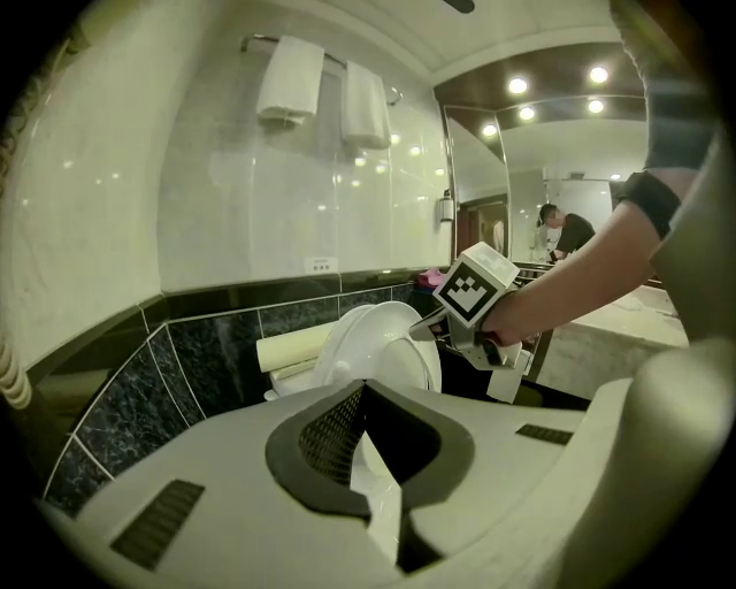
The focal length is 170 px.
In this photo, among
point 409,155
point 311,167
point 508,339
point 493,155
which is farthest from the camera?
point 493,155

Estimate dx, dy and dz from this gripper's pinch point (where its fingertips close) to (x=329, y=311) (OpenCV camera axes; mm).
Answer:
(-117, 3, 407)

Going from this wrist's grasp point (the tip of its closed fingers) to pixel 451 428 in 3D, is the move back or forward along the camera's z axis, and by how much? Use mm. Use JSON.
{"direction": "back", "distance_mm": 57}

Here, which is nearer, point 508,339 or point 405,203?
point 508,339

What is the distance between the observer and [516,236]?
2.655 ft

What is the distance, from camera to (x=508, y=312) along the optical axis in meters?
0.151

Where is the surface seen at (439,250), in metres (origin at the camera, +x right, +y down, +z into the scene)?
(0.381, -0.217, 0.841)

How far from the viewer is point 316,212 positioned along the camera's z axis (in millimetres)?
444

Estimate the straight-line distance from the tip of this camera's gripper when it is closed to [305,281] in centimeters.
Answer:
39.6

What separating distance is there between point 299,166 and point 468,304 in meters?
0.499

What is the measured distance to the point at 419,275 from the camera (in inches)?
29.20

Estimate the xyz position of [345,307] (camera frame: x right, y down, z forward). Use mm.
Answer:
(-64, 49, 550)

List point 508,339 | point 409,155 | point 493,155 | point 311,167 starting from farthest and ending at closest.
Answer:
1. point 493,155
2. point 409,155
3. point 311,167
4. point 508,339

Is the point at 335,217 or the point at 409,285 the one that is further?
the point at 409,285

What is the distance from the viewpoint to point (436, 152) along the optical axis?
0.731m

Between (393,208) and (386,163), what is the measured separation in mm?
173

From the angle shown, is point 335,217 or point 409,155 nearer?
point 335,217

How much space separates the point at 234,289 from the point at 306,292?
0.603ft

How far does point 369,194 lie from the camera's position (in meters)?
0.537

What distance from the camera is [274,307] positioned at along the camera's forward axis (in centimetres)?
41.8

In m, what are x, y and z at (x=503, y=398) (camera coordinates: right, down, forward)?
(0.476, 0.369, 0.455)

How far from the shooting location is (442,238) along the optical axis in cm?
83.9

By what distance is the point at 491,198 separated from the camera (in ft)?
2.719

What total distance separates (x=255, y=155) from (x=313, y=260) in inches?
12.24

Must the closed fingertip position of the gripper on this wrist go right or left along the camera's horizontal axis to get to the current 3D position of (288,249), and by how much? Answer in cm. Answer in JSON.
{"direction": "left", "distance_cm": 20.5}

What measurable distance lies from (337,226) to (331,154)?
221mm

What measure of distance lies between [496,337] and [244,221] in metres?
0.513
